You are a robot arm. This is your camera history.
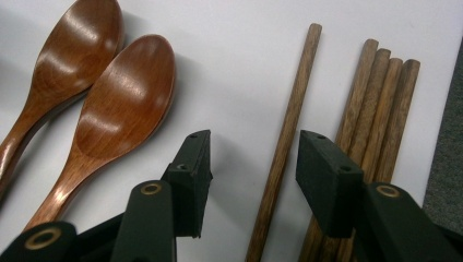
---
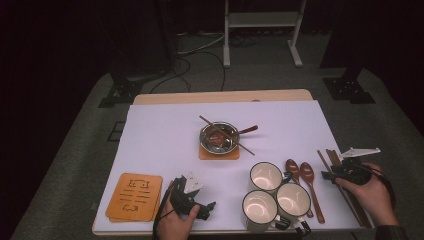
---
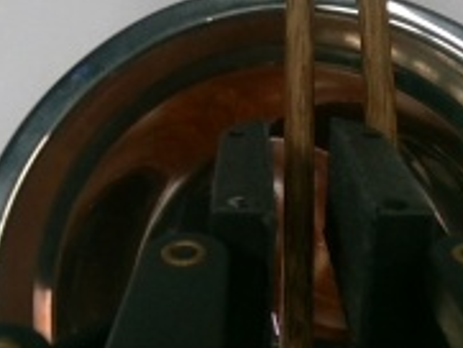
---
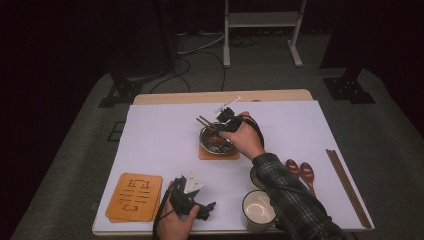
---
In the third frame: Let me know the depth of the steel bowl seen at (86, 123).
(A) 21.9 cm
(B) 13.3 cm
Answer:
B
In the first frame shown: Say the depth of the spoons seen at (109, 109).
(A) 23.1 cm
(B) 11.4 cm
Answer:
B
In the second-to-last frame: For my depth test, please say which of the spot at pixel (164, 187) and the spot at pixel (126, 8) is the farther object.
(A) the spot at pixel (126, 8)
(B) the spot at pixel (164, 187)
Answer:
A
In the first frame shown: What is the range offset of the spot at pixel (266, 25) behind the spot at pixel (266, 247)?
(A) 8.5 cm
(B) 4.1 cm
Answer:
B
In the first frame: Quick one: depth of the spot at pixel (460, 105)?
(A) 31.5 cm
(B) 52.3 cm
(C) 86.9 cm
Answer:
C
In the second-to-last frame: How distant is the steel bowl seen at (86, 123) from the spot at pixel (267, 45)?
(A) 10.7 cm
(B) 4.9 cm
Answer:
B
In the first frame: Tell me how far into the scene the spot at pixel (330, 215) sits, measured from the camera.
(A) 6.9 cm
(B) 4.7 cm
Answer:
A
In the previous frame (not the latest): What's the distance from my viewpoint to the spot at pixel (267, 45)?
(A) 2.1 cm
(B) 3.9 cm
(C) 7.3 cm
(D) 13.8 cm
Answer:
D
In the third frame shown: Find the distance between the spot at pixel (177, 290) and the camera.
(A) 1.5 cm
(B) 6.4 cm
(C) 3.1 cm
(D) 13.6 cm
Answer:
B
